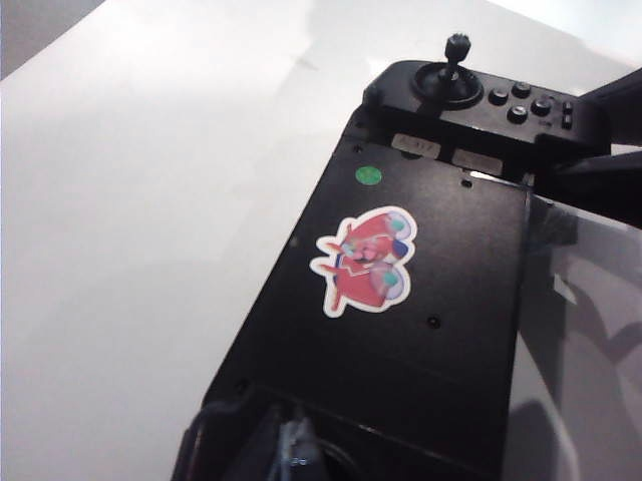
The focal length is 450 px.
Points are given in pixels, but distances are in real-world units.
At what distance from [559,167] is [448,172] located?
0.046 meters

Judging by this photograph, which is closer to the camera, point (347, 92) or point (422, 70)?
point (422, 70)

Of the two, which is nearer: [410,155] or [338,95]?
[410,155]

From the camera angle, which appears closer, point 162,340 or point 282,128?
point 162,340

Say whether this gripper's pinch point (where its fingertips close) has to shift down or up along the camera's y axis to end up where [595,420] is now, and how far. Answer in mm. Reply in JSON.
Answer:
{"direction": "down", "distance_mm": 30}

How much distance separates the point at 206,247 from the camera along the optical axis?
0.177 metres

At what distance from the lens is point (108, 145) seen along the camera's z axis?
19.3 centimetres

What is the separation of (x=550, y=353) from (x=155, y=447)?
0.495ft

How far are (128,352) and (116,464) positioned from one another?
0.110ft

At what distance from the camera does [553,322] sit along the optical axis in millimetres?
195

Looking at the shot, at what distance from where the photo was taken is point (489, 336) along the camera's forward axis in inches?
5.45

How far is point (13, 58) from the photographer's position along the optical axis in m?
0.207

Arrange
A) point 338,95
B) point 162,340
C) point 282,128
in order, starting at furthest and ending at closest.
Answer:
point 338,95 → point 282,128 → point 162,340

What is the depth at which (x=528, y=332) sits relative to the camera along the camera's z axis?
0.190 meters

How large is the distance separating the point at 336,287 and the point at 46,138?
0.453 feet

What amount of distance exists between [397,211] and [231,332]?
0.074m

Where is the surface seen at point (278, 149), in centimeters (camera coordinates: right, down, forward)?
(-2.4, -4.4, 21.5)

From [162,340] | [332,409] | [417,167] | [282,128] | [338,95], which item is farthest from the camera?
[338,95]

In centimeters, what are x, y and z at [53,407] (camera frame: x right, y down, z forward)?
(-8.1, 4.9, 13.4)

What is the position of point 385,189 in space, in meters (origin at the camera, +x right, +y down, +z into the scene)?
(0.022, -0.020, 0.175)

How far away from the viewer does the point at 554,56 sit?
32.8 centimetres

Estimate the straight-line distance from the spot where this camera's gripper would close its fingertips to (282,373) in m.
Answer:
0.031

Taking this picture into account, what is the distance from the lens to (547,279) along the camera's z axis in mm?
208

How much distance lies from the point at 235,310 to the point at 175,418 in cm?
4.1

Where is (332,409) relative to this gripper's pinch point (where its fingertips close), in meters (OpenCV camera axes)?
(0.010, 0.007, 0.026)

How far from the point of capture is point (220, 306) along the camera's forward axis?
165 millimetres

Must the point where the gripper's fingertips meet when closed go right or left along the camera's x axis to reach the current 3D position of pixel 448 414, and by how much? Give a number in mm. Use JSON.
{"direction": "right", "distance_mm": 41}
